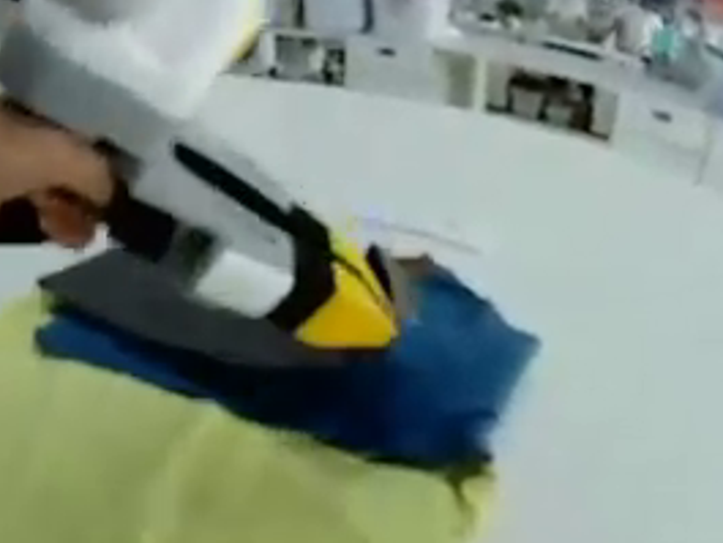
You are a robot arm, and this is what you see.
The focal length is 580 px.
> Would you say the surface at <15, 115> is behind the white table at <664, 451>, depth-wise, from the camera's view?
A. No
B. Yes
A.
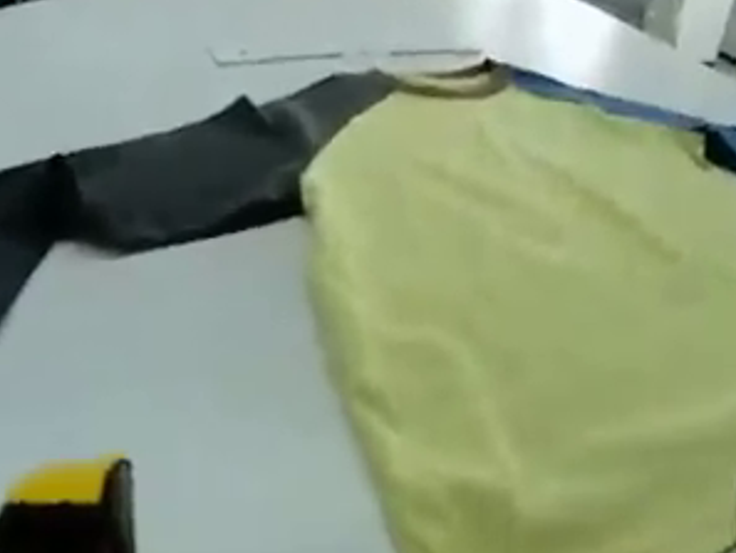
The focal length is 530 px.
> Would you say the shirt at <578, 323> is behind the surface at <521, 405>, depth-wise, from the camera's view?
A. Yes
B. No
A.
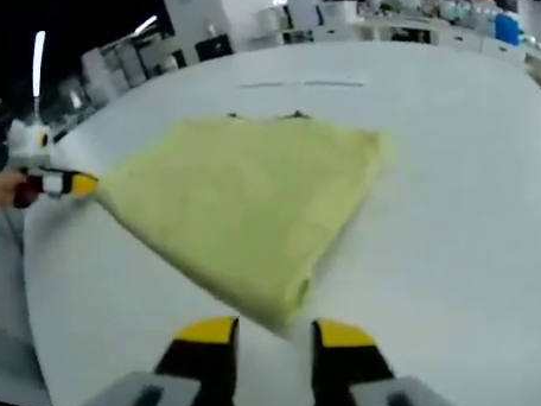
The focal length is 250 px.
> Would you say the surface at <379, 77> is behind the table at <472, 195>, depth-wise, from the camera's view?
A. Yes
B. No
A.
